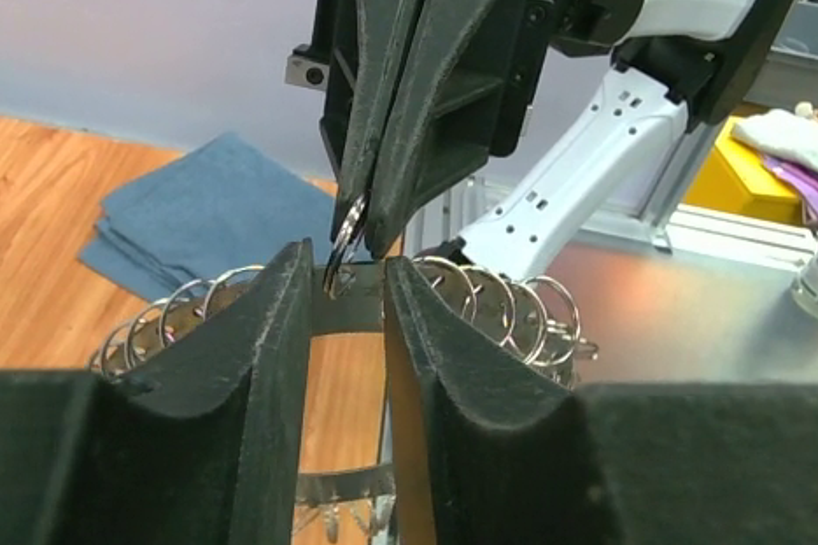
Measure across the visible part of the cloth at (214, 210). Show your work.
True size ~ 23.5 cm
Endpoints: (94, 238), (316, 188)
Size in the image = sqrt((316 - 94)**2 + (238 - 188)**2) = 228 px
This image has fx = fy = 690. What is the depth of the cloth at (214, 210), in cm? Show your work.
Depth = focal length * true size / size in the image = 690 * 23.5 / 228 = 71.1 cm
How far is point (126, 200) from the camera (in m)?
0.693
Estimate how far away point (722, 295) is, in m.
0.746
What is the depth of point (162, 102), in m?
0.842
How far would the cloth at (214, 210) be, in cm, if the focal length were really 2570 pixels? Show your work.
Depth = focal length * true size / size in the image = 2570 * 23.5 / 228 = 264.9 cm
